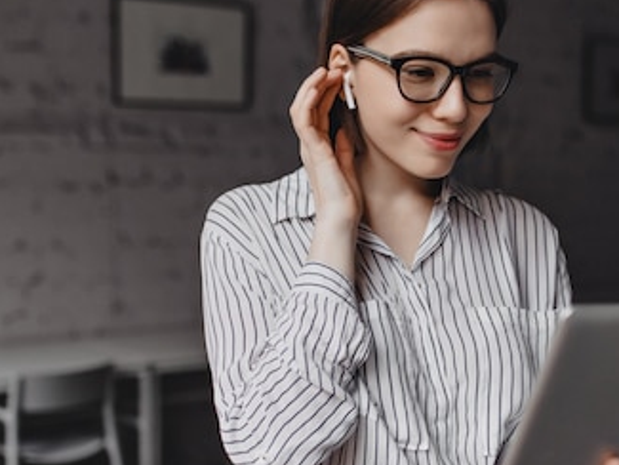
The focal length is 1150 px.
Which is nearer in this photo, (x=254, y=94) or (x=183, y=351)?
(x=183, y=351)

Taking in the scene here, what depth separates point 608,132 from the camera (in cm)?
696

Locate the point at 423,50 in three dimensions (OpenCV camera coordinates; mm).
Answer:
(107, -170, 1082)

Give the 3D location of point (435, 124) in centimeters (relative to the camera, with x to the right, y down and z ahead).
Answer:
(12, -10, 110)

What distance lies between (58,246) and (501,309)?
4210mm

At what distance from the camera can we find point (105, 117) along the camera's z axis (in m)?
5.32

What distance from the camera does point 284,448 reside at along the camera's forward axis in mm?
1039

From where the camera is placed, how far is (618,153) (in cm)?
698

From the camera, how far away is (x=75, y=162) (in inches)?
207

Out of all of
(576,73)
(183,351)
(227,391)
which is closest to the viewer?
(227,391)

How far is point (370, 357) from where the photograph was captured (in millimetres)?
1137

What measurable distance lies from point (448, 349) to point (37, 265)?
4214 mm

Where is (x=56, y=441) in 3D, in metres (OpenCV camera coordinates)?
(-0.97, 0.80, 4.50)

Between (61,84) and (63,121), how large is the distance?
0.52ft

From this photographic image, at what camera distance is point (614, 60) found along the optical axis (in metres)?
6.96

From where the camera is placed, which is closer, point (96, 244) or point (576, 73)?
point (96, 244)

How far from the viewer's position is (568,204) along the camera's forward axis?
22.4 feet

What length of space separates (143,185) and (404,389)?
4374 mm

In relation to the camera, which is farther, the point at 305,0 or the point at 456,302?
the point at 305,0

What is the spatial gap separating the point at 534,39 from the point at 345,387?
19.2 feet

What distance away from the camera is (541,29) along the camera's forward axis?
6.70 metres

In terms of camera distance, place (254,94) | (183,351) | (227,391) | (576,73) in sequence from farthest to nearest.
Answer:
(576,73) → (254,94) → (183,351) → (227,391)

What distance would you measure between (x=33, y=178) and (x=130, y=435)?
124 centimetres
